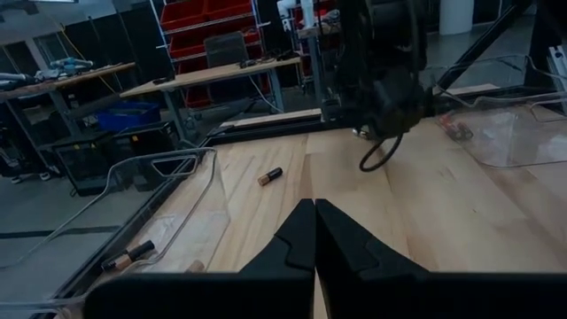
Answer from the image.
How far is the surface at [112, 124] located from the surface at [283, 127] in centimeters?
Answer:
314.2cm
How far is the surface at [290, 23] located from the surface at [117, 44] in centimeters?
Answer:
272.6cm
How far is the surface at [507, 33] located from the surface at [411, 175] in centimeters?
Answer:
38.0cm
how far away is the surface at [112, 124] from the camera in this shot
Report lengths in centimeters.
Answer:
317.5cm
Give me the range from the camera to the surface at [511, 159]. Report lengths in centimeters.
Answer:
42.7cm
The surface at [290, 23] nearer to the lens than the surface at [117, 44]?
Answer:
yes
